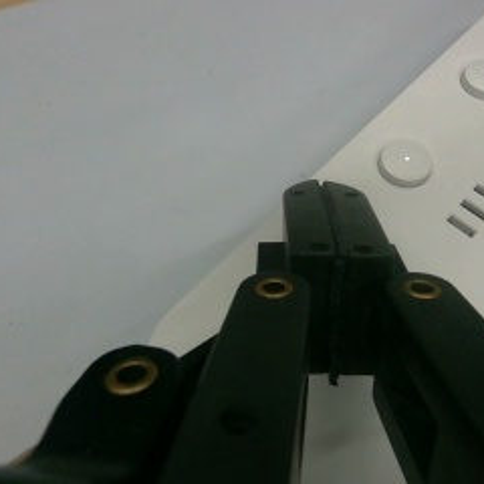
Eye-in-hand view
the round white button near (x=406, y=164) - width: 0.015 m
